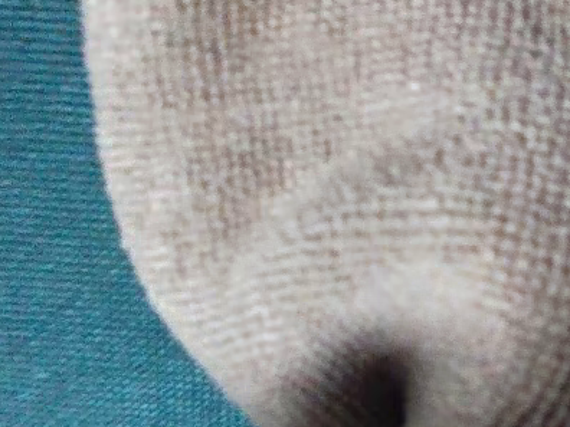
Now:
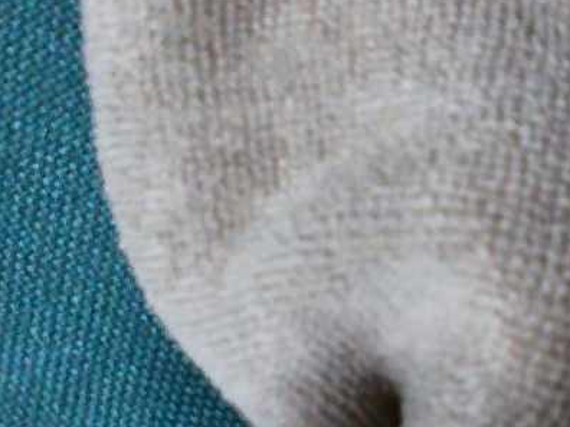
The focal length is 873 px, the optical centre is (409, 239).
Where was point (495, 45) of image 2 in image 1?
moved
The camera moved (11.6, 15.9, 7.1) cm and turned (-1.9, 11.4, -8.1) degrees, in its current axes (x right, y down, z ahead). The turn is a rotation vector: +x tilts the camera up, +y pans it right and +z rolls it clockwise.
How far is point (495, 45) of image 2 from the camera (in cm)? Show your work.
Same point in image 1: it moved, so can't triangulate
Depth ≈ 8.2 cm
